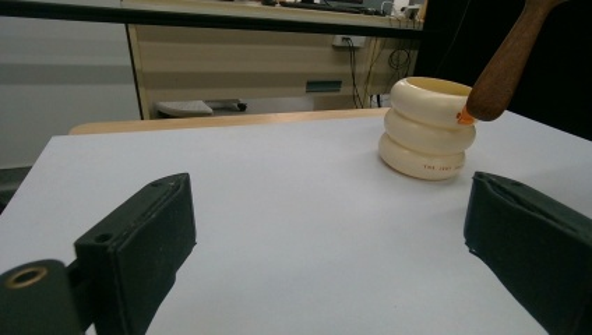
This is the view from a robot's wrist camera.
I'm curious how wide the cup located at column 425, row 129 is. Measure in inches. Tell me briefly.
roughly 3.9 inches

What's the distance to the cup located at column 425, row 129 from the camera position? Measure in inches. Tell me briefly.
About 12.7 inches from the camera.

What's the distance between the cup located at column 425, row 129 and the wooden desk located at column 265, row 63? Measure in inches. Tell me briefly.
I'd say 49.5 inches.

